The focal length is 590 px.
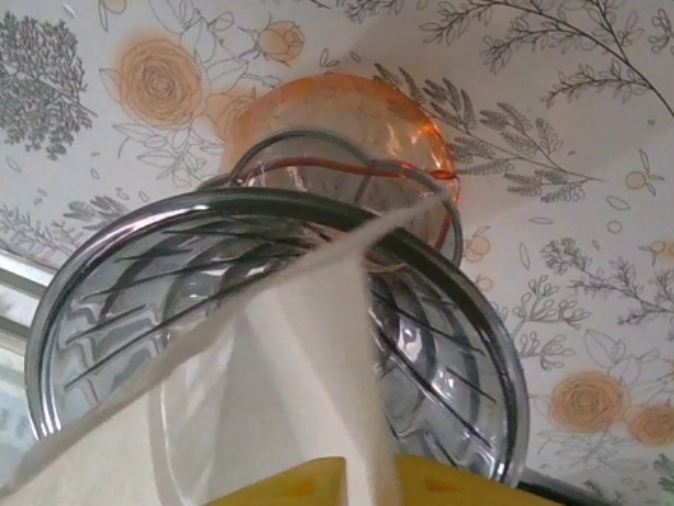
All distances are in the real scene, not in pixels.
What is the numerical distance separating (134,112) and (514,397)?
0.220 m

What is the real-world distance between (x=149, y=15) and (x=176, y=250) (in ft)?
0.556

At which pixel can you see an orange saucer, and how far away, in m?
(343,114), 0.253 m

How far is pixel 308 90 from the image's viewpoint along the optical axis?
0.255 metres

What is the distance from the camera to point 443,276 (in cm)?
10.6

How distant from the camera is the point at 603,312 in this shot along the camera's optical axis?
0.922ft

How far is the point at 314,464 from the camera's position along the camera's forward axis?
0.086m

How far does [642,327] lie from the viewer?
0.282 meters

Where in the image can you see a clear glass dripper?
[467,337]

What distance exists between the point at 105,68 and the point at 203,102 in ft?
0.148

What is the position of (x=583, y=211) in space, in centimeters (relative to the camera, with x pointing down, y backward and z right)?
(-1.9, -26.3, 11.2)

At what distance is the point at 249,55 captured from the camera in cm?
25.3

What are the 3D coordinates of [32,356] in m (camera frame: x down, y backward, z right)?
(0.021, -0.123, -0.063)

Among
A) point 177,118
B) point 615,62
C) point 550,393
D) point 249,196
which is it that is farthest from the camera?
point 550,393

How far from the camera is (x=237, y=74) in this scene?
0.257 metres

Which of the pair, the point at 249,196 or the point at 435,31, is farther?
the point at 435,31

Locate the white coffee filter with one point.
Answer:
[305, 379]

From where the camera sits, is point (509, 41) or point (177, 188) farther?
point (177, 188)

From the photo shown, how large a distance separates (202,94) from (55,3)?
7.1cm

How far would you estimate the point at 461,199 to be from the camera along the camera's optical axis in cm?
26.7
